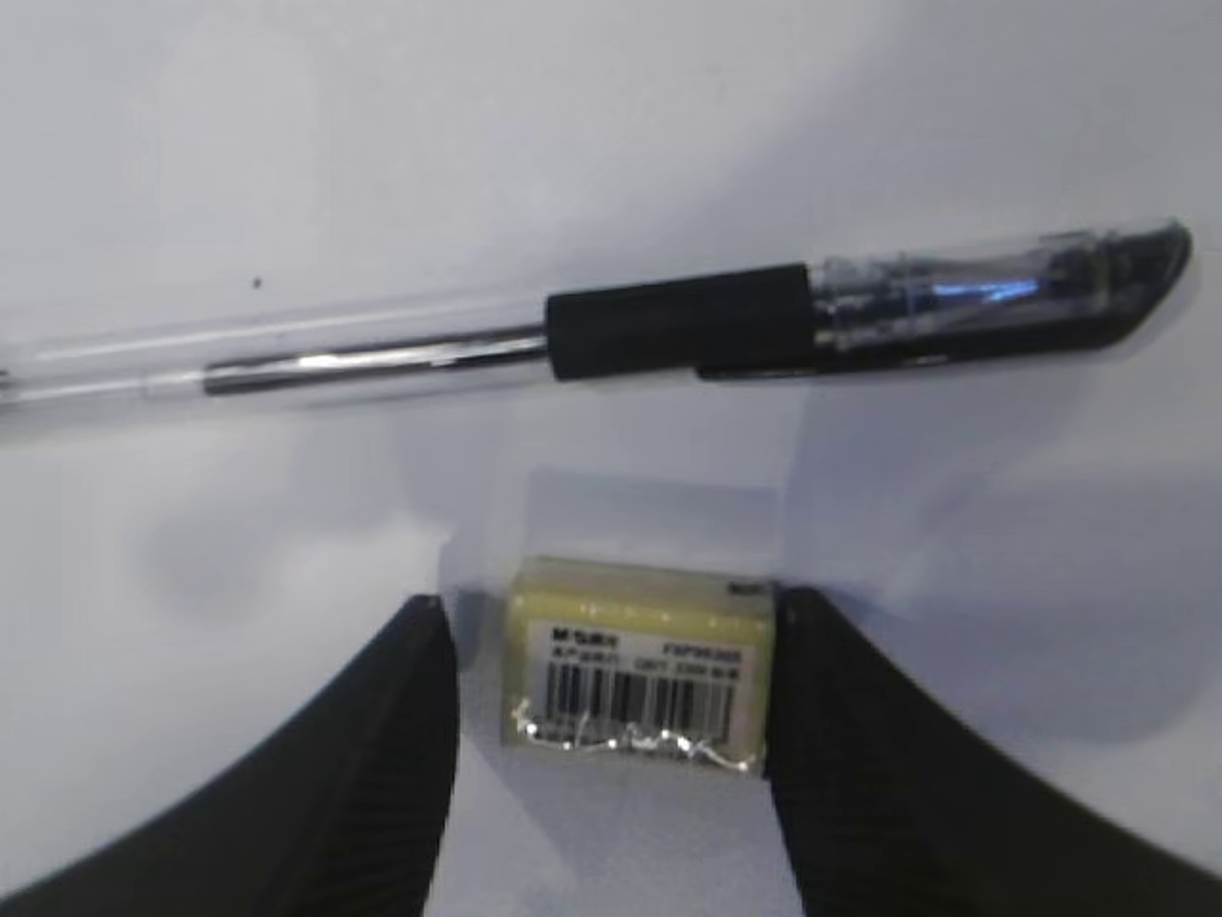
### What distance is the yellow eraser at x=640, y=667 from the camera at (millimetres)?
107 mm

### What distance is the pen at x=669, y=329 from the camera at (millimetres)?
101 mm

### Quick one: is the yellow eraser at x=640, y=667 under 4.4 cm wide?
yes

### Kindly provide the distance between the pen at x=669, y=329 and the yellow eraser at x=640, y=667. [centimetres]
3.8 cm

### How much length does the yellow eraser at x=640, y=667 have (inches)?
1.2 in

